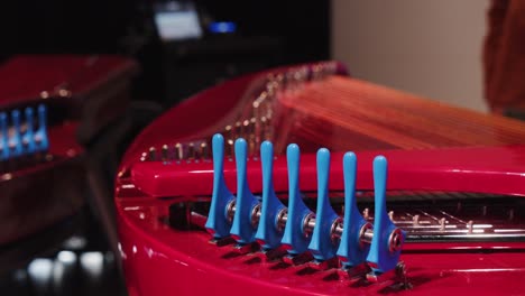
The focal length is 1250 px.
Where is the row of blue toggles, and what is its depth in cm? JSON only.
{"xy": [302, 213], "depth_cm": 90.6}
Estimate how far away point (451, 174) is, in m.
0.991
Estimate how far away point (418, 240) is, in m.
0.946
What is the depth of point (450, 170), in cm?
99.0
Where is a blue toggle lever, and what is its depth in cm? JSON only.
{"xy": [383, 225], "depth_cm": 85.9}
